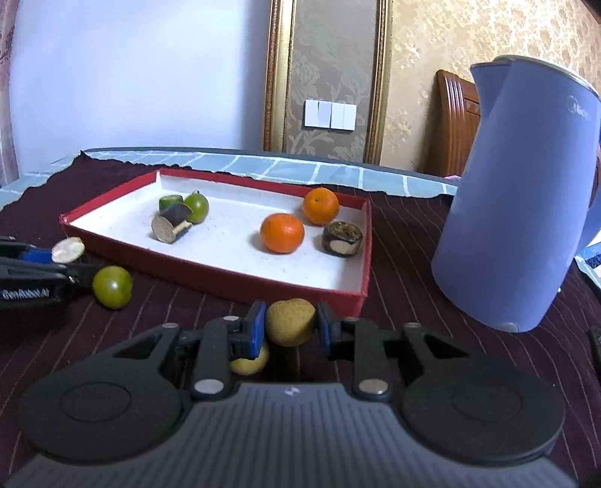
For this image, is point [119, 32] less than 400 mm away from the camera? No
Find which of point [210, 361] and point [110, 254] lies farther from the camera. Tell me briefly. Farther: point [110, 254]
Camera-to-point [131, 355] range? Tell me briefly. 70 mm.
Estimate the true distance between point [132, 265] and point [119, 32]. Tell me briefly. Best guess: 1074 mm.
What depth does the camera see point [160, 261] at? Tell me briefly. Depth: 208 mm.
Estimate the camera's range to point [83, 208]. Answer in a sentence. It's 271 mm away.
